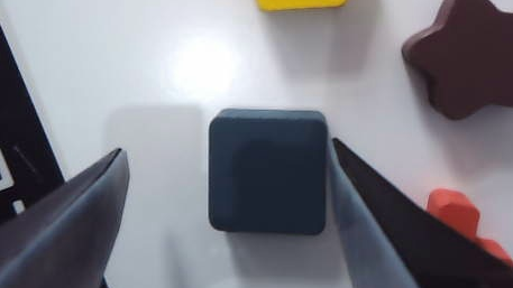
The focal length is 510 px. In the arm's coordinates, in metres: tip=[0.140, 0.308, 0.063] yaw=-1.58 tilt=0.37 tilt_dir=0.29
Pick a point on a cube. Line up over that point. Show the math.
Cube: at (269, 172)
Where the gripper would land: (227, 156)
Error right in the image ≈ 0.012 m
Error up in the image ≈ -0.003 m
Image right, in the arm's axes = (cos(yaw), sin(yaw)) = (cos(-1.58), sin(-1.58)) = (-0.009, -1.000)
Image up, in the arm's axes = (-sin(yaw), cos(yaw)) = (1.000, -0.009)
Move = error right × image right + error up × image up = 0.012 × (-0.009, -1.000) + (-0.003) × (1.000, -0.009) = (-0.003, -0.012) m
New position = tip + move = (0.140, 0.308) + (-0.003, -0.012) = (0.137, 0.296) m
Distance to move = √((-0.003)² + (-0.012)²) = 0.012 m
Lined up before the move (within 0.02 m)? 0.012 < 0.02, so yes
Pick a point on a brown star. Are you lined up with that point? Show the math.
Brown star: at (475, 53)
Where the gripper would land: (227, 156)
Error right in the image ≈ 0.062 m
Error up in the image ≈ 0.034 m
Image right, in the arm's axes = (cos(yaw), sin(yaw)) = (cos(-1.58), sin(-1.58)) = (-0.009, -1.000)
Image up, in the arm's axes = (-sin(yaw), cos(yaw)) = (1.000, -0.009)
Move = error right × image right + error up × image up = 0.062 × (-0.009, -1.000) + 0.034 × (1.000, -0.009) = (0.033, -0.062) m
New position = tip + move = (0.140, 0.308) + (0.033, -0.062) = (0.173, 0.246) m
Distance to move = √(0.033² + (-0.062)²) = 0.070 m
Lined up (within 0.02 m)? 0.070 ≥ 0.02, so no
